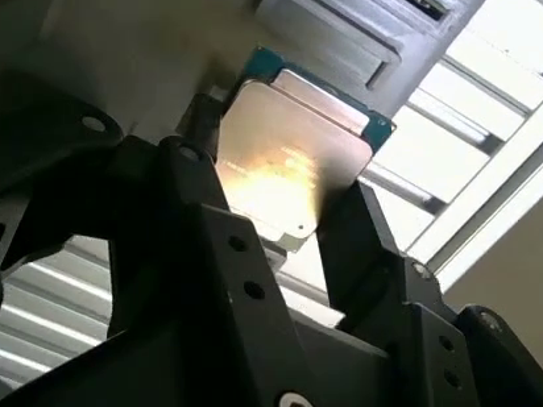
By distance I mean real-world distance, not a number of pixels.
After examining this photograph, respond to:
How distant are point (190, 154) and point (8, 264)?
0.041m

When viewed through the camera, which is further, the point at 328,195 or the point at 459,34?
the point at 459,34

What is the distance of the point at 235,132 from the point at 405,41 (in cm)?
10.4

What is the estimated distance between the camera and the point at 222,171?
142 mm

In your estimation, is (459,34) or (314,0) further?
(459,34)

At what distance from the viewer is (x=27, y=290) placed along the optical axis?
0.958ft

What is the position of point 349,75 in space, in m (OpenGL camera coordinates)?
(0.031, 0.051, -0.205)

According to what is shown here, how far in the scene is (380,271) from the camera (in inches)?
5.05

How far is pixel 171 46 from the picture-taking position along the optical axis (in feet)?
0.686

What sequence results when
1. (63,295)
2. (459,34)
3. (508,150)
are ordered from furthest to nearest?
(63,295)
(508,150)
(459,34)

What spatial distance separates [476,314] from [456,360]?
0.025 m

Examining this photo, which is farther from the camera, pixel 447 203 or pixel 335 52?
pixel 447 203

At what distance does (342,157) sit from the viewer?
0.142 m

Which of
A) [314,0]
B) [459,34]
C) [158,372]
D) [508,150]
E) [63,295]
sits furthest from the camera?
[63,295]

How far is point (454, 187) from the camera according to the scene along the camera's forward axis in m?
0.253

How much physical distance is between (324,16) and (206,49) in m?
0.050

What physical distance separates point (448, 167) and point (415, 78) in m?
0.053

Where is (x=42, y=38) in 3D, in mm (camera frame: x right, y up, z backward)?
(-94, 68, -208)

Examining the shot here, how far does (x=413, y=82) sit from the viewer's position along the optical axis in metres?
0.216

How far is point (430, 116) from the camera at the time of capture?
0.232 metres

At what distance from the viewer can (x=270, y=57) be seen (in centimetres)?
12.9

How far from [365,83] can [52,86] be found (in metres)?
0.133

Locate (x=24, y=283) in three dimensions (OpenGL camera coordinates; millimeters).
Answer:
(-138, -45, -289)
